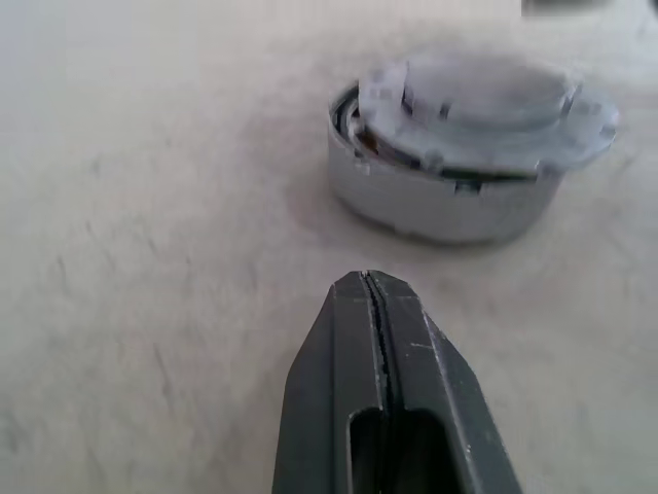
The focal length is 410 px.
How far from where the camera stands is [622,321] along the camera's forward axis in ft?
0.351

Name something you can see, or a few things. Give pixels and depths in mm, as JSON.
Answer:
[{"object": "motor housing", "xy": [442, 197], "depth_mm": 114}]

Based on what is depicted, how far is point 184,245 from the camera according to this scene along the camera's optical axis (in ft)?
0.423

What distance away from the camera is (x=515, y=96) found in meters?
0.117

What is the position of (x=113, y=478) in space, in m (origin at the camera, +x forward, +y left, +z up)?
(0.081, 0.044, -0.047)

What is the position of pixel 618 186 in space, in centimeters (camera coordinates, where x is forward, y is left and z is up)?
(14.9, -10.9, 2.3)

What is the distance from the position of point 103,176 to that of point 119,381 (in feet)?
0.306

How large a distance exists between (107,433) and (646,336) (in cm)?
13.4

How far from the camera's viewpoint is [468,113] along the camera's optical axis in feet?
0.378

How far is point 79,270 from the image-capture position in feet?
0.400

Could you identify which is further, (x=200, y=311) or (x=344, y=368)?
(x=200, y=311)

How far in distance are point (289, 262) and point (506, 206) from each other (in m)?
0.065

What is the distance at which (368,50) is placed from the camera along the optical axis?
25.0 cm

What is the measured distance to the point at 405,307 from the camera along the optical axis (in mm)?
77

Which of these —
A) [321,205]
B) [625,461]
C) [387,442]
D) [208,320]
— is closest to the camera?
[387,442]

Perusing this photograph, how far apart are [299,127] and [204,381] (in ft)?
0.404

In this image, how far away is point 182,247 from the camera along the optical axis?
128 mm

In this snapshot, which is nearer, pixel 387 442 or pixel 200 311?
pixel 387 442
